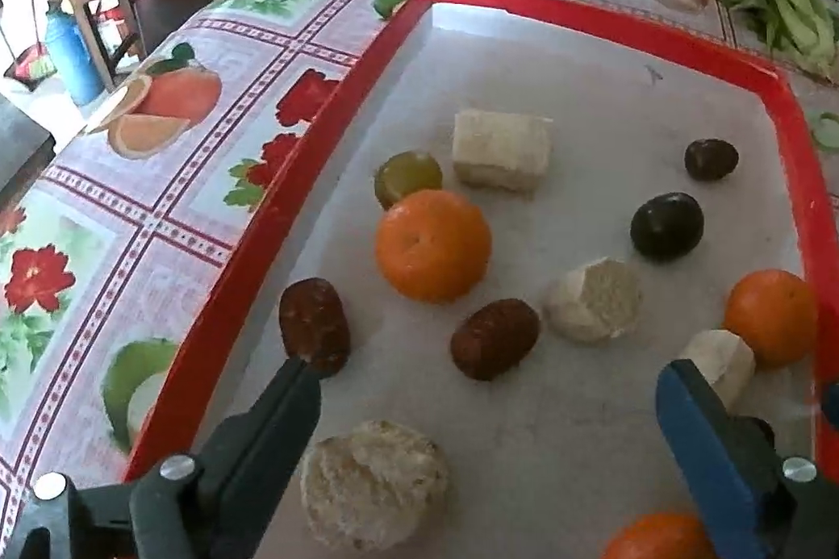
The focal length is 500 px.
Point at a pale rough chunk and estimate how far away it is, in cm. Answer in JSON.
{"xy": [373, 494], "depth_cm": 10.3}
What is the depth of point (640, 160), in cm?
21.0
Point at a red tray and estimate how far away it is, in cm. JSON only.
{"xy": [300, 191], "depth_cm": 16.8}
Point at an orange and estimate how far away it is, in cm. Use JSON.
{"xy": [433, 244], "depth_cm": 14.5}
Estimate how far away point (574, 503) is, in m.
0.13
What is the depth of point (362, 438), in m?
0.11
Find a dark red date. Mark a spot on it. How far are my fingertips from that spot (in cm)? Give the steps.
Where the fingertips would meet: at (485, 360), depth ≈ 13.1 cm
Dark red date: at (494, 338), depth ≈ 14.1 cm
Forward = object depth - fingertip depth = 14.1 - 13.1 = 1.0 cm
Right of the fingertips ≈ 0.2 cm
Down from the fingertips ≈ -0.4 cm
Straight-line distance = √(forward² + right² + down²) = √(1.0² + 0.2² + (-0.4)²) = 1.1 cm
